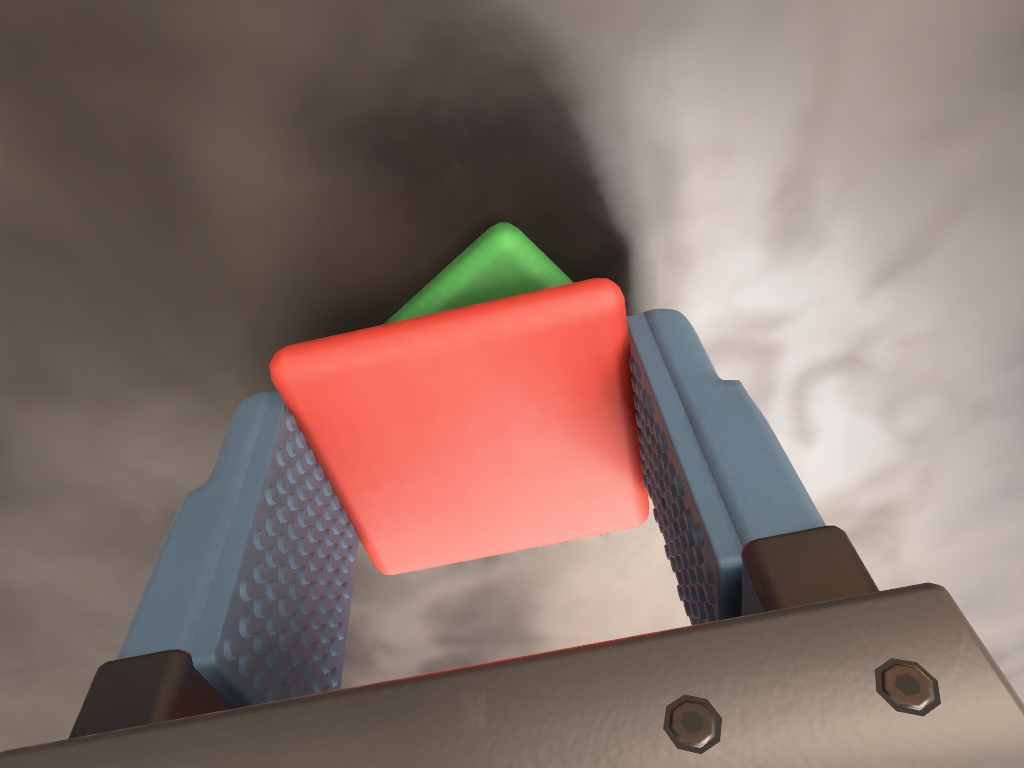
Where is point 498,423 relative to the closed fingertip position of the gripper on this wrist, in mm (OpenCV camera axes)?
(4, -2, -11)

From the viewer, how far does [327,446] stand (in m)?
0.121

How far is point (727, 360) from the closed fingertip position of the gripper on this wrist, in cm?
5.5

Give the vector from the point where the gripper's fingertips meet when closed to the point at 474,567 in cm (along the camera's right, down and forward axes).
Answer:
(-0.4, 4.0, 4.9)

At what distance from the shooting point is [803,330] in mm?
140

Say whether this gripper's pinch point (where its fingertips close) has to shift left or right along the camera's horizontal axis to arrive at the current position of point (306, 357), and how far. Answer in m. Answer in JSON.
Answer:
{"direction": "left", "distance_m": 0.027}

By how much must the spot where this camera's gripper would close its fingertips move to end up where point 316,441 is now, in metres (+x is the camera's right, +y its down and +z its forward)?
(-0.028, 0.002, -0.011)

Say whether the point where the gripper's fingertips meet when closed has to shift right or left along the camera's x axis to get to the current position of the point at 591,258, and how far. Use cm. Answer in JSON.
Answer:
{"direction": "right", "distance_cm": 2.1}

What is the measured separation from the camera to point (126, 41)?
0.098m

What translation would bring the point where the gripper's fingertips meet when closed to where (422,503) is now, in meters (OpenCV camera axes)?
(-0.011, 0.014, 0.001)

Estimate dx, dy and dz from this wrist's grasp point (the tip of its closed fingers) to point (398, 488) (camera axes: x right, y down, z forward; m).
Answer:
(-0.015, 0.011, -0.002)

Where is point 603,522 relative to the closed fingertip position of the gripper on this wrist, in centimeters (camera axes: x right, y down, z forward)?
(2.5, 2.0, 0.8)

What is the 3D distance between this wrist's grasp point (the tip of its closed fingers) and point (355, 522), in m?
0.031

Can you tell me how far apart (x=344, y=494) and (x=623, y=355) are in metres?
0.058

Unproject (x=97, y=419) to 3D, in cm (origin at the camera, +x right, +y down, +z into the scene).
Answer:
(-8.5, 0.7, 14.0)

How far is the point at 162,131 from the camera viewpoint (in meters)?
0.106

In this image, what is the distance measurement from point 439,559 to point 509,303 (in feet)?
0.201

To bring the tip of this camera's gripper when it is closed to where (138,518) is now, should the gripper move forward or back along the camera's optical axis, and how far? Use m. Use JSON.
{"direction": "forward", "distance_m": 0.028}

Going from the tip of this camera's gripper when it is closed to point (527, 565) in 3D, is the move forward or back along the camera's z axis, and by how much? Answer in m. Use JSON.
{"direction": "forward", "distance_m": 0.050}

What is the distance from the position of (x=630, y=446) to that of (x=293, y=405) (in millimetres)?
60
